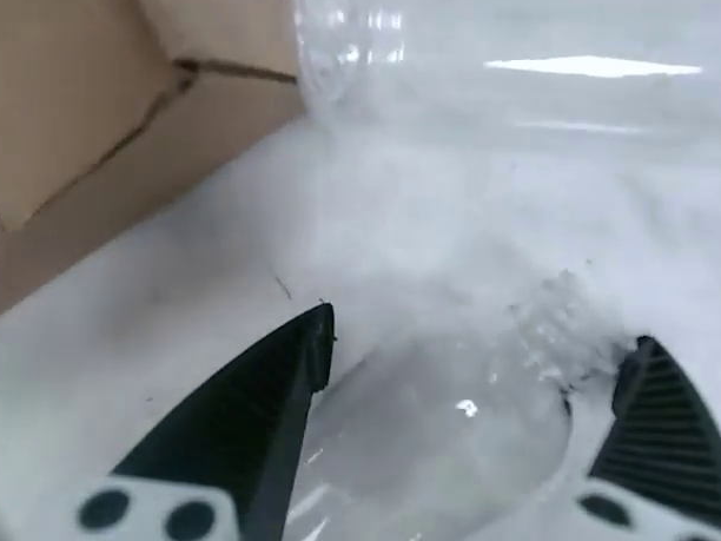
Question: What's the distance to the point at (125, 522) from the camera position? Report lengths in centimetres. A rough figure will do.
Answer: About 7 cm from the camera.

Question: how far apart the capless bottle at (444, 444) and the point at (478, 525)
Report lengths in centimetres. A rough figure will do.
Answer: My estimate is 2 cm.

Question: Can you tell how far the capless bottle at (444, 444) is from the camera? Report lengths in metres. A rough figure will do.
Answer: The camera is 0.14 m from the capless bottle at (444, 444).

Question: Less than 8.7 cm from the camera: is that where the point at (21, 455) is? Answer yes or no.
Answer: No.

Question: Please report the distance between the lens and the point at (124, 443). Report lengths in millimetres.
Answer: It's about 167 mm away.

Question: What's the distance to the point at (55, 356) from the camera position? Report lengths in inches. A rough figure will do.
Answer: That's 7 in.

